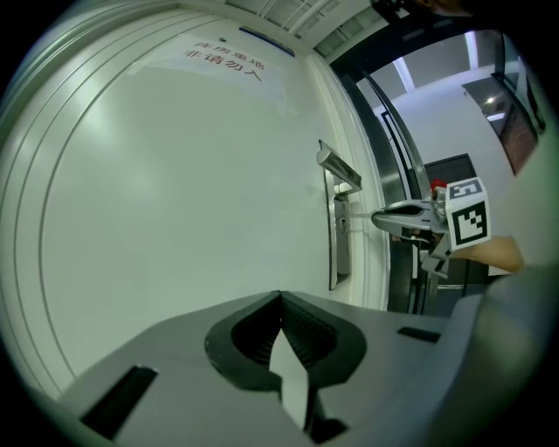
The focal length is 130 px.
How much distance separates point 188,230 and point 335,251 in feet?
0.794

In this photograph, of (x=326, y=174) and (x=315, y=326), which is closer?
(x=315, y=326)

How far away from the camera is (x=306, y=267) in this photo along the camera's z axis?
204 mm

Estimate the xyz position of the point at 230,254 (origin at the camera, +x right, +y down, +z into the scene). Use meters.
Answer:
(-0.058, 0.035, 0.144)

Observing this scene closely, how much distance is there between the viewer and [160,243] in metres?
0.104

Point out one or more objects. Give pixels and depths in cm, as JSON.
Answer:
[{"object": "plate", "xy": [338, 235], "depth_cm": 25.1}]

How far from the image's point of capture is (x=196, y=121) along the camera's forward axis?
0.441ft

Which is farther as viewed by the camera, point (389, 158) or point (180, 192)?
point (389, 158)

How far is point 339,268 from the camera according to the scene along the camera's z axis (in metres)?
0.244

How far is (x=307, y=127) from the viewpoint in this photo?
0.883ft

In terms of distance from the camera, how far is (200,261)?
4.90 inches

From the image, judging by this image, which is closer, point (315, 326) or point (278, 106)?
point (315, 326)

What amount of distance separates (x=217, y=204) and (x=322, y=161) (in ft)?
0.478

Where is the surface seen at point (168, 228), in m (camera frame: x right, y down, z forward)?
(-0.115, 0.004, 0.110)

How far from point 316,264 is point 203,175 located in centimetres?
21.4

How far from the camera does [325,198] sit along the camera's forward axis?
25.8 centimetres

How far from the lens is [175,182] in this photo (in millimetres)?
119

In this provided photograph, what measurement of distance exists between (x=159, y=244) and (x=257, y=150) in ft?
0.581
